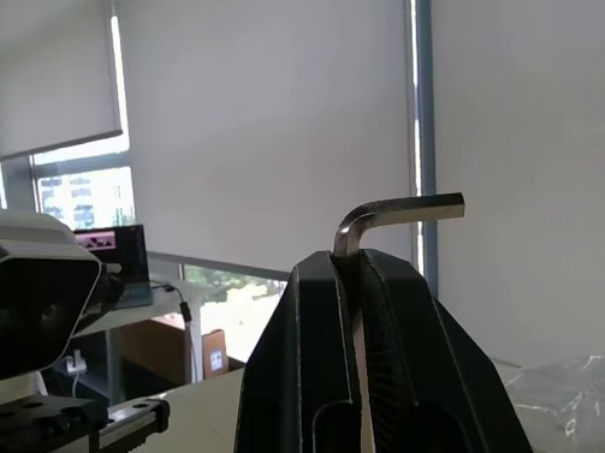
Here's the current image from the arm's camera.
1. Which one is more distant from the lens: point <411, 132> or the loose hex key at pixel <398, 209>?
point <411, 132>
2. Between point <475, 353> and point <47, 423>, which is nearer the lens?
point <475, 353>
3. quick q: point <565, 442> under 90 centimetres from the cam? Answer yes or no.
yes
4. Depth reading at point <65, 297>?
13.1 centimetres
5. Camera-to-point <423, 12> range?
84.7 centimetres
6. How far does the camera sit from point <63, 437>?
11.8 centimetres
